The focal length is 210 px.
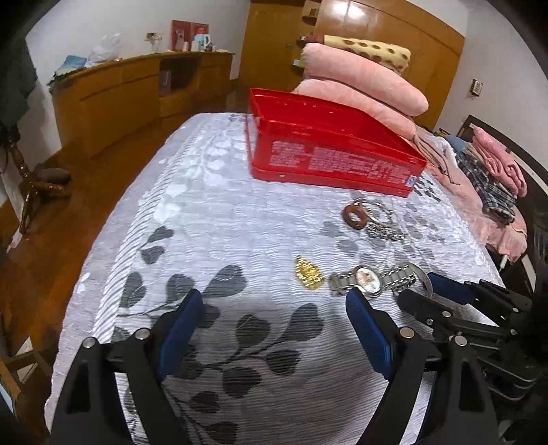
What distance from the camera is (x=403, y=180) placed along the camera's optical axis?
0.250 metres

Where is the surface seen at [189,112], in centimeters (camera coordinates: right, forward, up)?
(-81.6, 166.5, 115.9)

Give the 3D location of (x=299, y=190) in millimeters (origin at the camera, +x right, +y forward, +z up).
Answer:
(28, 228, 47)

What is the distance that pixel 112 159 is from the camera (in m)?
1.003

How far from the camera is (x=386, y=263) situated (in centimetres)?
17.8

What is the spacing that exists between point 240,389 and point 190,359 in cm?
3.3

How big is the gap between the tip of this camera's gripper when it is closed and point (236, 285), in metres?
0.027

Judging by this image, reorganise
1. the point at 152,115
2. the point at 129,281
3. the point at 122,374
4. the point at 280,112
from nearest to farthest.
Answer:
the point at 122,374 < the point at 129,281 < the point at 280,112 < the point at 152,115

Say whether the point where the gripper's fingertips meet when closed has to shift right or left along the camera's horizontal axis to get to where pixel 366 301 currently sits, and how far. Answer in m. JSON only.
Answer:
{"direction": "right", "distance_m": 0.048}

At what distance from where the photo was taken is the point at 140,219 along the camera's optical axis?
0.515ft

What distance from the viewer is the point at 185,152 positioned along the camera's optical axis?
243 millimetres

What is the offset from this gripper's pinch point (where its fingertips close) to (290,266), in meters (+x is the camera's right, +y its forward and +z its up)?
(0.012, 0.026, 0.009)

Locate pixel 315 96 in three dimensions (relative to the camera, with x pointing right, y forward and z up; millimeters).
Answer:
(193, 812, 634)

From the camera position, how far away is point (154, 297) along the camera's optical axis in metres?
0.117

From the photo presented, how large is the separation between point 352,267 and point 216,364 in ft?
0.420

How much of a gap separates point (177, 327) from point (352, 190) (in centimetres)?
24.3

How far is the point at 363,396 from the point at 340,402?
0.016 meters

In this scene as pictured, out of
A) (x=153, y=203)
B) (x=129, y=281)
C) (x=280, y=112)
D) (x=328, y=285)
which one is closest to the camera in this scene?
(x=129, y=281)

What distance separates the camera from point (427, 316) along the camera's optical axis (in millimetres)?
111

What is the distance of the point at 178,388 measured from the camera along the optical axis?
0.083m

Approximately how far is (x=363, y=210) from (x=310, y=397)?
188mm

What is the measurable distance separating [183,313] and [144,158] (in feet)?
4.354

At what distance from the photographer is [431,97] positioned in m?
2.085

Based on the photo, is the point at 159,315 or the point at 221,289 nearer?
the point at 159,315

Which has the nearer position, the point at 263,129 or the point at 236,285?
the point at 236,285

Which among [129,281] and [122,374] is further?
[129,281]

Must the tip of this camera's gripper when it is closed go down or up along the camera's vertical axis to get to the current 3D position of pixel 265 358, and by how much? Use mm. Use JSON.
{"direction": "down", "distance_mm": 38}
